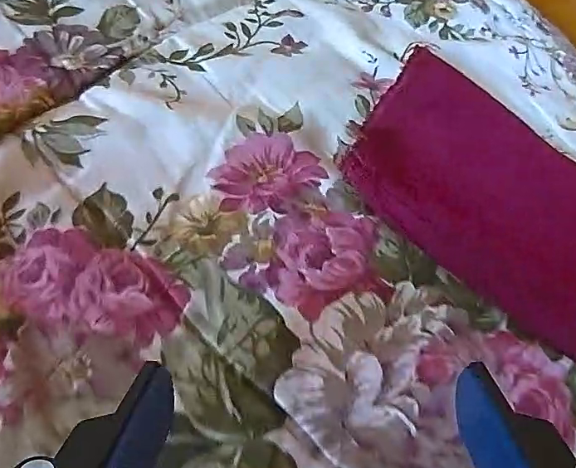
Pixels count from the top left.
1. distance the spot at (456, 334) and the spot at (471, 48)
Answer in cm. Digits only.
18.2
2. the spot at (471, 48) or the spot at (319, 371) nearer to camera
spot at (319, 371)
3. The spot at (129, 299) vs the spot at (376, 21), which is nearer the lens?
spot at (129, 299)
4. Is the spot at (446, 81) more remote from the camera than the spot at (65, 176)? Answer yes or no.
Yes
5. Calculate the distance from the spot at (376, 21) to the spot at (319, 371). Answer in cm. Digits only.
19.1
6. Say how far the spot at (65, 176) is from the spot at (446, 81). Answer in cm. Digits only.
16.6
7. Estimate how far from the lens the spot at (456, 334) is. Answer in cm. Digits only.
16.9
